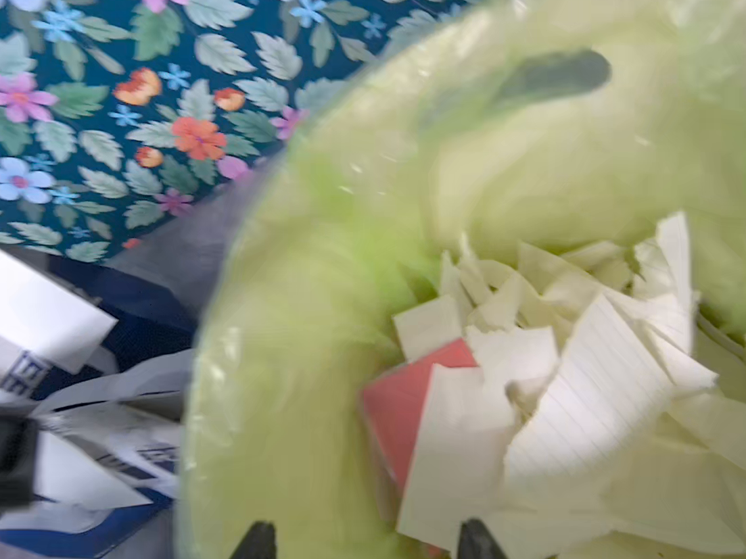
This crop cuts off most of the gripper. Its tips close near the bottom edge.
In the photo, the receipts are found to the right of the gripper.
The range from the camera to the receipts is 240 millimetres.
